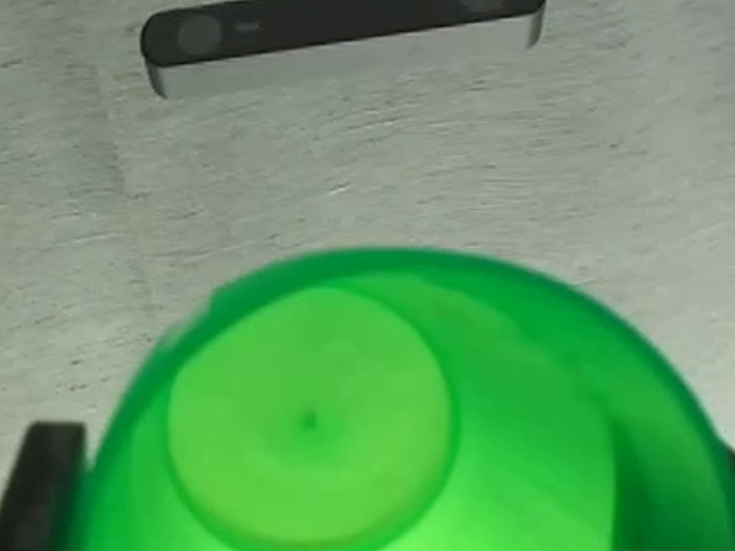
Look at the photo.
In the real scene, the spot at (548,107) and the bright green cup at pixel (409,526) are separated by 0.92 meters, point to point.
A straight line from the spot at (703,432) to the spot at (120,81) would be 0.91 meters long.
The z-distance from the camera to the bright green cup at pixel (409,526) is 0.17 meters.
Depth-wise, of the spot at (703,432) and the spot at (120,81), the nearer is the spot at (703,432).
